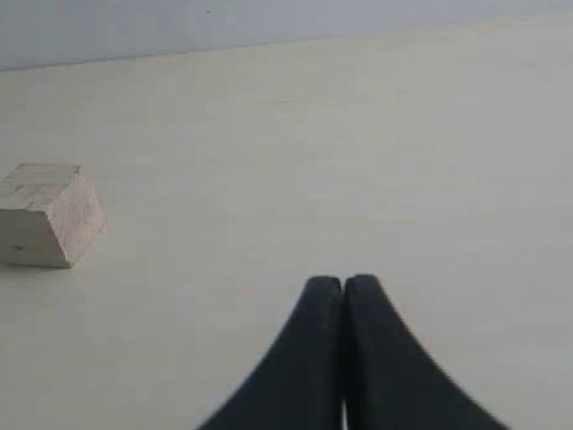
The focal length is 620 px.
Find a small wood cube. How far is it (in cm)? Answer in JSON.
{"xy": [43, 215], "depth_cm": 38.1}
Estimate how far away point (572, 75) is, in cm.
56.4
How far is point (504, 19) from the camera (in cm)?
68.0
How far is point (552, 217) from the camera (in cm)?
40.7
